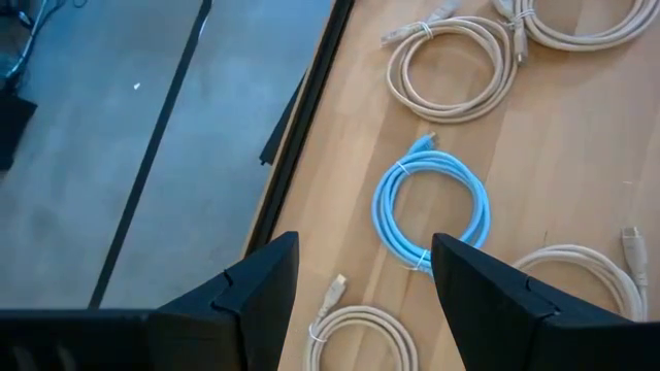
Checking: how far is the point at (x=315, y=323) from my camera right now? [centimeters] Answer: Roughly 41.7 centimeters
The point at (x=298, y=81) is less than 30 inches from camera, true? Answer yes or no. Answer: No
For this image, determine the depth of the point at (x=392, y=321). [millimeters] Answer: Roughly 389 millimeters
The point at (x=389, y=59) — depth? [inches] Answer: Roughly 18.1 inches
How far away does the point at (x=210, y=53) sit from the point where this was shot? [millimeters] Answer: Roughly 1707 millimeters
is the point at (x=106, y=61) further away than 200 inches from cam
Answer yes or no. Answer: No
